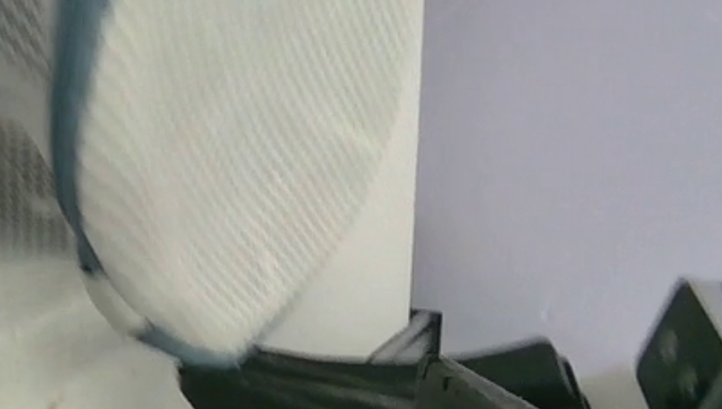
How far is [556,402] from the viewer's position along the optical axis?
0.844 ft

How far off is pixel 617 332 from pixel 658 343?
460 mm

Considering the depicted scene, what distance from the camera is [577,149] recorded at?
688mm

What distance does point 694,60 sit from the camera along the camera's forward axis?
645 mm

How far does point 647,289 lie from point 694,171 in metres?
0.101

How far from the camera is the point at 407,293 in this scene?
2.318 ft

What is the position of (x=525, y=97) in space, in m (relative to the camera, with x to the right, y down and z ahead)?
(0.132, -0.087, 0.696)

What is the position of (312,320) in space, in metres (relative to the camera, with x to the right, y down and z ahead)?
(-0.035, 0.081, 0.547)

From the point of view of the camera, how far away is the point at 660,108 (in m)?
0.660

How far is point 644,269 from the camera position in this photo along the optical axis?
0.685 meters

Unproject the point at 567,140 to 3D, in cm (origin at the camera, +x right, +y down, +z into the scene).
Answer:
(16.4, -5.0, 69.0)

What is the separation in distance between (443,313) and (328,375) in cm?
52.5

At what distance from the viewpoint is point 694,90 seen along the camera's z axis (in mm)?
648

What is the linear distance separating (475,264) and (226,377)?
1.735ft

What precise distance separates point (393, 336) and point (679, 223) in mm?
241

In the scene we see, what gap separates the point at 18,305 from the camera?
0.298m

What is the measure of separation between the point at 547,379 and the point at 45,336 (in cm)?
20.1

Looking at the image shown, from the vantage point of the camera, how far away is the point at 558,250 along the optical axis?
0.710 metres
